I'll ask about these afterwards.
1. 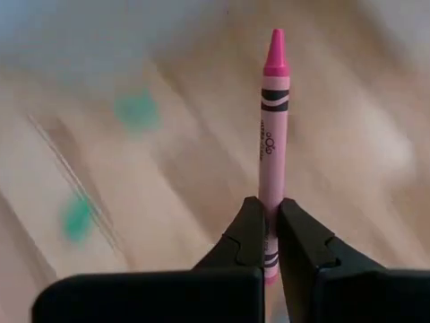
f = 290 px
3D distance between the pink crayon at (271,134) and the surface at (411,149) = 12.7 cm.
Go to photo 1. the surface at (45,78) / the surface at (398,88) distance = 22.1 cm.
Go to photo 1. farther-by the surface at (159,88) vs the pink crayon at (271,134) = 9.8 cm.
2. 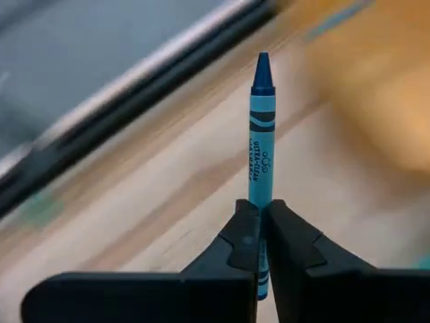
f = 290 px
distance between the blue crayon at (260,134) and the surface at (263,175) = 1.3 cm.
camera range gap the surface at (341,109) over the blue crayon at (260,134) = 14.5 cm.
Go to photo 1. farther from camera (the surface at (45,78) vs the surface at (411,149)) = The surface at (45,78).
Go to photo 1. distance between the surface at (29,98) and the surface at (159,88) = 8.3 cm.
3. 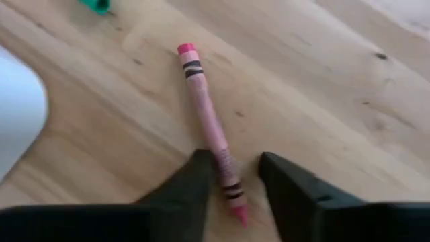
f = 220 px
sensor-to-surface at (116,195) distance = 9.5 cm.
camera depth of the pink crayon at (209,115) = 9.5 cm.
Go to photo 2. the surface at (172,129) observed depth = 24.9 cm.
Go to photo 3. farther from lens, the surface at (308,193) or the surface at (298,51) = The surface at (298,51).
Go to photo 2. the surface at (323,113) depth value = 23.9 cm.
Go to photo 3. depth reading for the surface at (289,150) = 10.0 cm.
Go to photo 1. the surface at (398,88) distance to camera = 16.6 cm.
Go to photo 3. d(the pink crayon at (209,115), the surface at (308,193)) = 5.0 cm.
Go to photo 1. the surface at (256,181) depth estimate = 17.4 cm.
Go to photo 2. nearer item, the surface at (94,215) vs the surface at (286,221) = The surface at (286,221).
